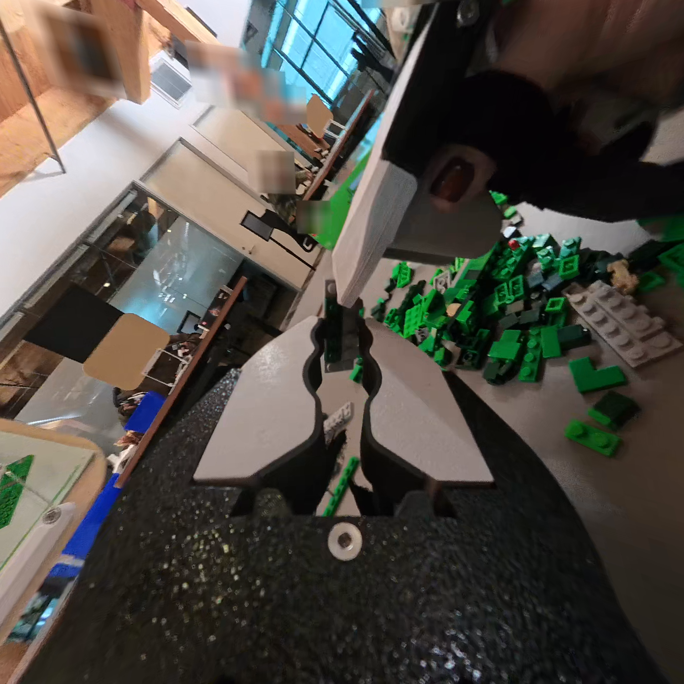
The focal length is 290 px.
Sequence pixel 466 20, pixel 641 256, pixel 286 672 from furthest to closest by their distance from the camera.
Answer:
pixel 641 256 → pixel 466 20 → pixel 286 672

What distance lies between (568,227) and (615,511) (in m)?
0.156

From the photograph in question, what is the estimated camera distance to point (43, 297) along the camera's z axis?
296.7 centimetres

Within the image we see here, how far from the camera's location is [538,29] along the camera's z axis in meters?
0.083

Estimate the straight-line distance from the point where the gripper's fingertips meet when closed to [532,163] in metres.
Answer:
0.095

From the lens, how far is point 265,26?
4181 mm

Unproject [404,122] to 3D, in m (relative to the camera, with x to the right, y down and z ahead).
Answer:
(0.019, -0.066, 0.086)

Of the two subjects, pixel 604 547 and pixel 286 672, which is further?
pixel 604 547

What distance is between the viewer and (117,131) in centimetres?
346.9

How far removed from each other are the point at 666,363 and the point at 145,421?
1940 millimetres

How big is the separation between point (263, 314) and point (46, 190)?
8.527 feet

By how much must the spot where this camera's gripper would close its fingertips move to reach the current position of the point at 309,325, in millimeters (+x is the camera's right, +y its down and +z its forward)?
(-14, 2, -25)

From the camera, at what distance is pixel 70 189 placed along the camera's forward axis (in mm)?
3127

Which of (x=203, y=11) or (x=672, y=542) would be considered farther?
(x=203, y=11)

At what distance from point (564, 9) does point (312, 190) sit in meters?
2.524

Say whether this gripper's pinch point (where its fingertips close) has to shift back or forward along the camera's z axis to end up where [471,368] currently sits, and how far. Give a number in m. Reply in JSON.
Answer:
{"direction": "forward", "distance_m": 0.033}

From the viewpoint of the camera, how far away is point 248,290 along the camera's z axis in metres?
4.205

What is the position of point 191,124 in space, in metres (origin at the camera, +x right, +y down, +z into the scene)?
(-2.079, -3.010, 3.964)

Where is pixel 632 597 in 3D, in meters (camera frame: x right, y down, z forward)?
(0.089, 0.078, 0.087)

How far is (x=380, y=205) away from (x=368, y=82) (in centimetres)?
581.4

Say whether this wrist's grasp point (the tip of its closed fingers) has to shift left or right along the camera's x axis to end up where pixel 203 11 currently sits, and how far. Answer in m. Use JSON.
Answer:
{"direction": "left", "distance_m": 1.723}

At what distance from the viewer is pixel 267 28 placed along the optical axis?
13.864ft

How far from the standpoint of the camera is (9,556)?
0.236 meters

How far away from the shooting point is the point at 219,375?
1638mm

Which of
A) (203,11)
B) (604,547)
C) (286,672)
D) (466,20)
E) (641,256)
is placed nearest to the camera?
(286,672)

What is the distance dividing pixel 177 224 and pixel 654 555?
14.990 ft

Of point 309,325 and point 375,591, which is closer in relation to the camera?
point 375,591
